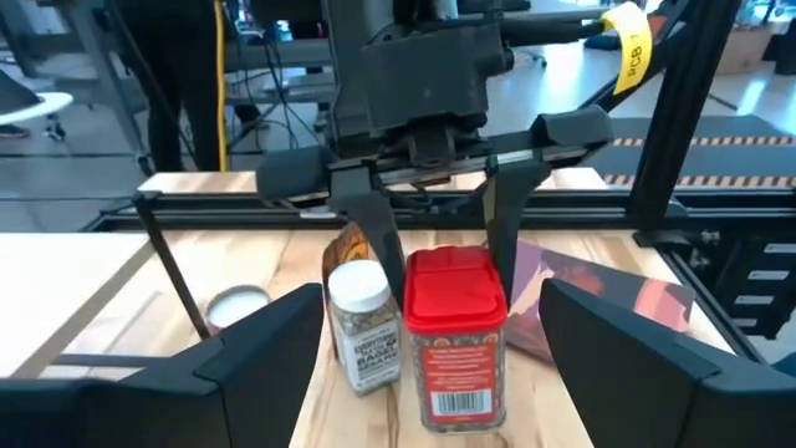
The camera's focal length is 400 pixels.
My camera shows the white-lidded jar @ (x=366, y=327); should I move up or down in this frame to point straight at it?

Down.

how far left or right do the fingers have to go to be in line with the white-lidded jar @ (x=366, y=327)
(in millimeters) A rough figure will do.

36 millimeters left.

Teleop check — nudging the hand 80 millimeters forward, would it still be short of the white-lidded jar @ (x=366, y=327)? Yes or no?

Yes.

